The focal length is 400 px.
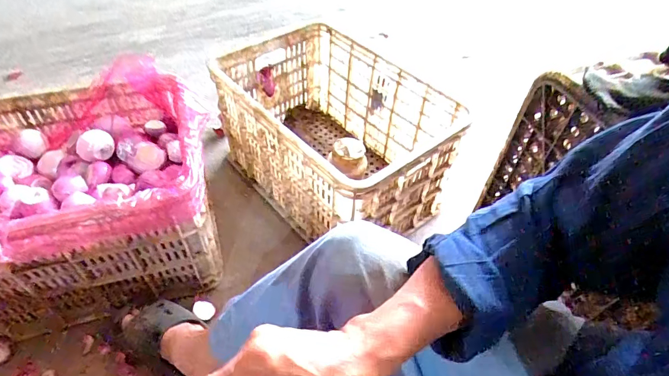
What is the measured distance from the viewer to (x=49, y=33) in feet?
4.201

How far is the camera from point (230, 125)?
98.9cm

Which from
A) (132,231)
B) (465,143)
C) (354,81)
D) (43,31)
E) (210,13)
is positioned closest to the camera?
(132,231)

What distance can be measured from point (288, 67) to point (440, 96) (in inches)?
17.02

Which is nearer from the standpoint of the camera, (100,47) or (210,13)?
(100,47)

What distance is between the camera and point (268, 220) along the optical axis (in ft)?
3.273

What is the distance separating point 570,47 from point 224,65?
2.388 feet

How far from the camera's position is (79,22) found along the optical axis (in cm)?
126.4

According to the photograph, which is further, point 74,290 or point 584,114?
point 74,290

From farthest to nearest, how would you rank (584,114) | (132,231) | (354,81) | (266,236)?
(354,81) > (266,236) > (132,231) > (584,114)

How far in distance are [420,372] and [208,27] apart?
166.9cm

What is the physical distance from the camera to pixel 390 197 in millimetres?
785

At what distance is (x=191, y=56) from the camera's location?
4.627ft

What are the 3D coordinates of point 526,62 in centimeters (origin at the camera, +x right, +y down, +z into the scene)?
(24.3, -15.9, 51.0)

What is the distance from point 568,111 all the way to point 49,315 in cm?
92.6

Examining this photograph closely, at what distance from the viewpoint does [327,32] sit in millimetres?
1067

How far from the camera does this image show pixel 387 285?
0.398 meters

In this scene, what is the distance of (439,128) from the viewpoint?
36.78 inches

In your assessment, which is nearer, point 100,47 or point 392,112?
point 392,112

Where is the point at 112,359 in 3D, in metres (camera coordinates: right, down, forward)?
(-0.396, 0.306, 0.719)

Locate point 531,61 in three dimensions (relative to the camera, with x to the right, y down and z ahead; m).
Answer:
(0.245, -0.158, 0.499)

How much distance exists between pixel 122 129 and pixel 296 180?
39.9cm

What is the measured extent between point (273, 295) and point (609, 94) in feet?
1.543
